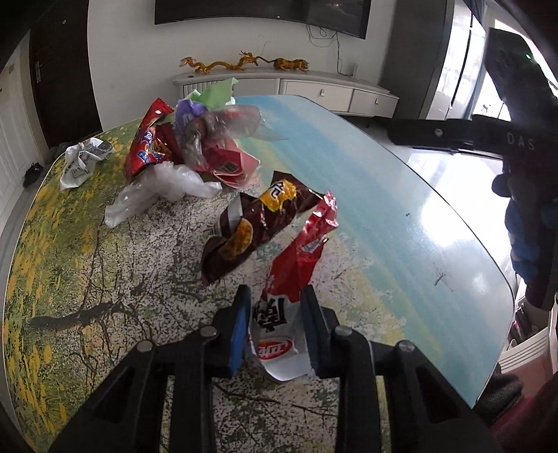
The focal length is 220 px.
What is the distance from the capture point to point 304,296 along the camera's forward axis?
10.5 centimetres

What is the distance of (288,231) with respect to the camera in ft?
0.550

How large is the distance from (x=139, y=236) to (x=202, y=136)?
10.7 centimetres

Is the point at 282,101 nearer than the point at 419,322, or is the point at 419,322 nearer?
the point at 419,322

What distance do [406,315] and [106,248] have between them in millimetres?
246

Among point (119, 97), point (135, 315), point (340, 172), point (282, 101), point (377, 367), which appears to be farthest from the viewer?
point (119, 97)

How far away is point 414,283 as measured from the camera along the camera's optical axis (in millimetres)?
144

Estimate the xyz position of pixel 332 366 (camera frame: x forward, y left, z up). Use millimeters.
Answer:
(63, -20, -46)

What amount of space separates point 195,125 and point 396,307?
230 mm

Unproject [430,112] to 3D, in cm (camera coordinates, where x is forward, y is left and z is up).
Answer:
(124.4, -132.3, 104.5)

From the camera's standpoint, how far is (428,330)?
0.119 m

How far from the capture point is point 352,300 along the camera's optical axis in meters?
0.134

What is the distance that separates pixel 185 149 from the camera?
0.172 m

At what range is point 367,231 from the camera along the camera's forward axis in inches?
6.91

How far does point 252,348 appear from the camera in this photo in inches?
4.09

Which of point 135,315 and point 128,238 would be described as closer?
point 135,315

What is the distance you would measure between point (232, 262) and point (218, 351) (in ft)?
0.228

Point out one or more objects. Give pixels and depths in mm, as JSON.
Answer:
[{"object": "landscape-printed glossy table", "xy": [366, 195], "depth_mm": 207}, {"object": "brown crinkled chip bag", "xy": [251, 223], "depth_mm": 132}, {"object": "crumpled red-and-white foil snack wrapper", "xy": [296, 279], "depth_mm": 110}]
